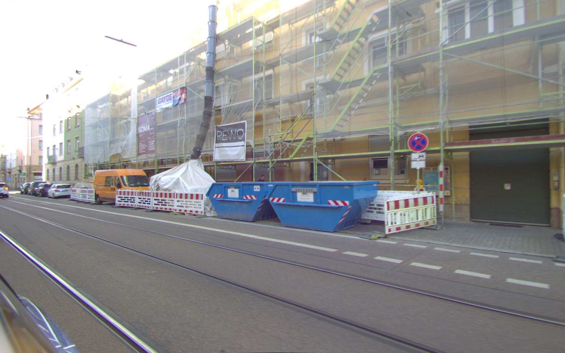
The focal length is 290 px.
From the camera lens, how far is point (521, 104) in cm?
924

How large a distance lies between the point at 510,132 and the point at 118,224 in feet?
44.9

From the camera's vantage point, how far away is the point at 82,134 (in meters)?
37.6

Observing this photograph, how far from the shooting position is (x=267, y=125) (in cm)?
1620

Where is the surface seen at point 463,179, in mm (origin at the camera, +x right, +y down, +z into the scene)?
(6471, 138, 10265)

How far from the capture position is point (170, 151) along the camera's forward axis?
76.1 ft

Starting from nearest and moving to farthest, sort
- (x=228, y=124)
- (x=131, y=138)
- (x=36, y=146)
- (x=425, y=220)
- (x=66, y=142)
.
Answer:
(x=425, y=220), (x=228, y=124), (x=131, y=138), (x=66, y=142), (x=36, y=146)

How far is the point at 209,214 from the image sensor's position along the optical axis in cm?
1340

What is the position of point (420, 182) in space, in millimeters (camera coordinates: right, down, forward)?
(5433, 255, 11170)

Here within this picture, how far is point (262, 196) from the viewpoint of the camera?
428 inches

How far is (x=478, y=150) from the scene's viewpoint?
1007 cm

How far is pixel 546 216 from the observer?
8985 mm

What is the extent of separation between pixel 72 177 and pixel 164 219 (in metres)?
36.8

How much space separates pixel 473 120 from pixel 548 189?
295 centimetres

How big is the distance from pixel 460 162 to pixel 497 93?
7.85 feet

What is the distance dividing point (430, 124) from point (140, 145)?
20.1m

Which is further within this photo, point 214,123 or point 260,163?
point 214,123

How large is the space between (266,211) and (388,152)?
199 inches

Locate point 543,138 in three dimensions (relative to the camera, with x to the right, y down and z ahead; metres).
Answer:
(6.90, -0.95, 7.64)

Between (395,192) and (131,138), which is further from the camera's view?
(131,138)

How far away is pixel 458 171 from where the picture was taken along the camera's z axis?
10369 mm

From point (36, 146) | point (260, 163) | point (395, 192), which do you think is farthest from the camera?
point (36, 146)
